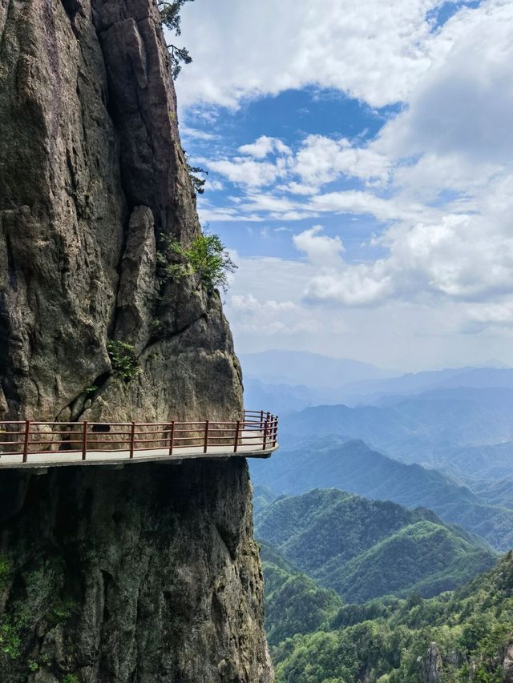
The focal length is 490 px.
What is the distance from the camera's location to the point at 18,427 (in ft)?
54.0

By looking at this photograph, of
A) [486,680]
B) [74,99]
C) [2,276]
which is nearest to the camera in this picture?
[2,276]

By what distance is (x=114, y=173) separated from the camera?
21672 millimetres

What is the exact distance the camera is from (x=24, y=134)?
1686 centimetres

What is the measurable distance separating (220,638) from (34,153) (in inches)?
772

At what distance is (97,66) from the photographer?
70.5 ft

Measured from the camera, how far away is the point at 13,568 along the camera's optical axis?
15.8m

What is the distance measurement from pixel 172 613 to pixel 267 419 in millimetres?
9301

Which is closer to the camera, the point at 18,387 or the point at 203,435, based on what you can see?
the point at 18,387

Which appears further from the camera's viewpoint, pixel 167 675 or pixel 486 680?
pixel 486 680

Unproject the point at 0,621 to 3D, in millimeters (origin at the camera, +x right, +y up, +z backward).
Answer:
(-7824, -8571, -15055)

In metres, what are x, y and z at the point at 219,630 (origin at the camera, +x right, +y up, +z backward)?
(-1.49, -11.58, -19.72)

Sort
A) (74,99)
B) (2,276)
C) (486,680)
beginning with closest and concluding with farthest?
(2,276) → (74,99) → (486,680)

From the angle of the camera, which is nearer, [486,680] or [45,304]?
[45,304]

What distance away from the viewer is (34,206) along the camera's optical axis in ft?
56.0

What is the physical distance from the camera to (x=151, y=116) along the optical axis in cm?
2253

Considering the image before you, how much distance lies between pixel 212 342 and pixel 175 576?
10.1 metres

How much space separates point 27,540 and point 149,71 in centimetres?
2008

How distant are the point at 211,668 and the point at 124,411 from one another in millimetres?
10484

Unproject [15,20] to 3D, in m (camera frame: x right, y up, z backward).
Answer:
(-8.42, 11.23, -17.22)

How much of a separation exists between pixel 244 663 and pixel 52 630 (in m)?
9.10

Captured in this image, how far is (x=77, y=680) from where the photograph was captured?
1609cm

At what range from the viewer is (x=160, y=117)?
22516 millimetres
